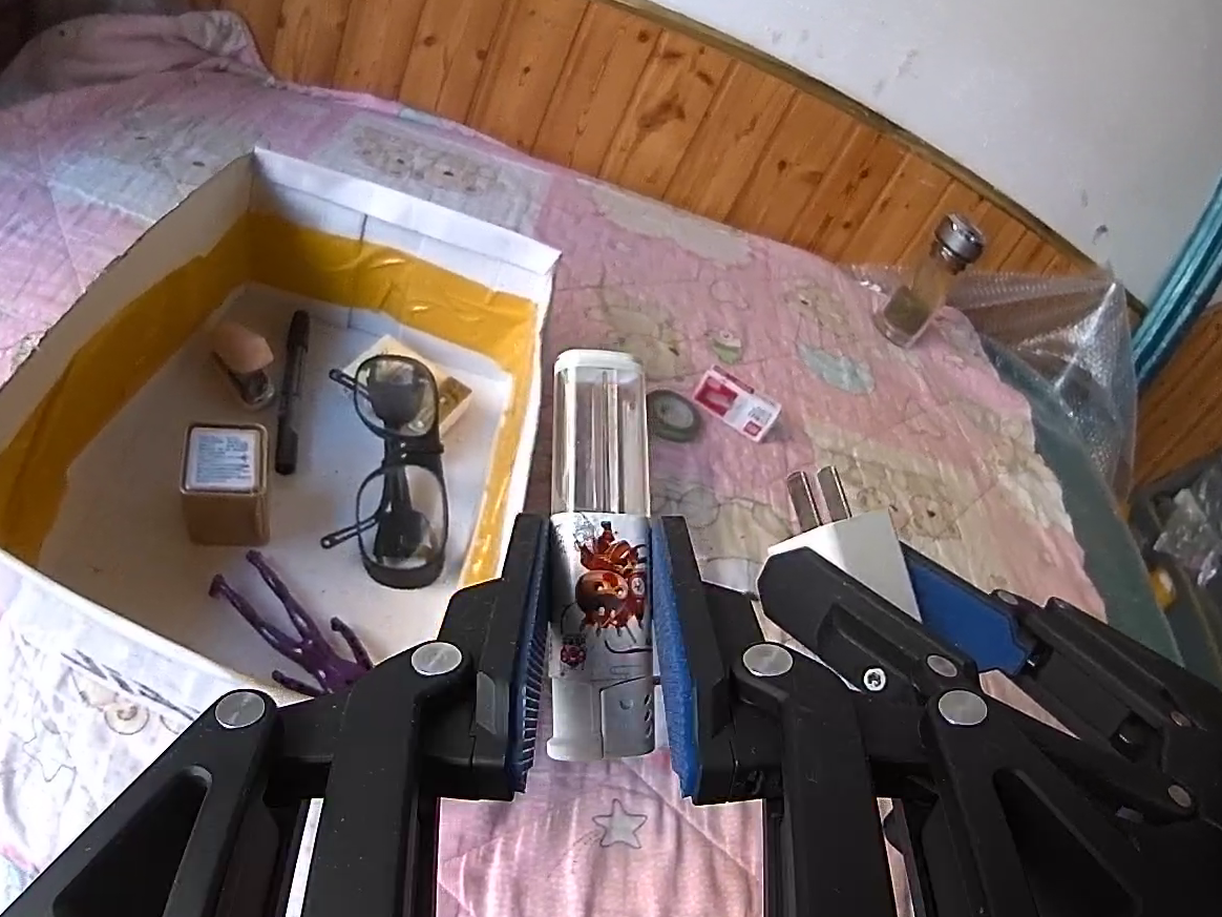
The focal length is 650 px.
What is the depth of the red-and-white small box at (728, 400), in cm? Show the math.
Physical size ≈ 7.3 cm
Edges: (698, 381), (771, 427)
Size in the image = sqrt((771 - 698)^2 + (427 - 381)^2) = 86 px
Distance = focal length * physical size / size in the image = 650 * 7.3 / 86 = 55.2 cm
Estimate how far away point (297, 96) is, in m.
0.683
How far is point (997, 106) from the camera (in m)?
0.716
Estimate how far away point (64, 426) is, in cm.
23.7
